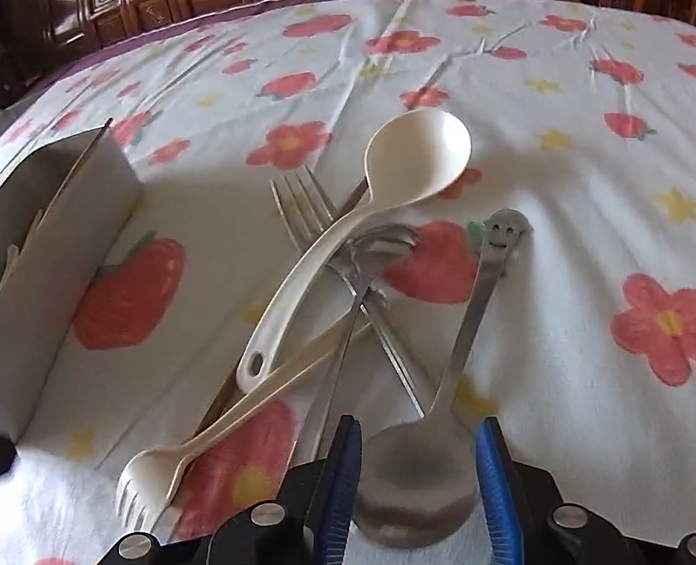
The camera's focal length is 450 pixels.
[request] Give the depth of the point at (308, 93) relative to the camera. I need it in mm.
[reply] Somewhere near 331 millimetres.
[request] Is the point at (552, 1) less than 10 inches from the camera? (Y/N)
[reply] N.
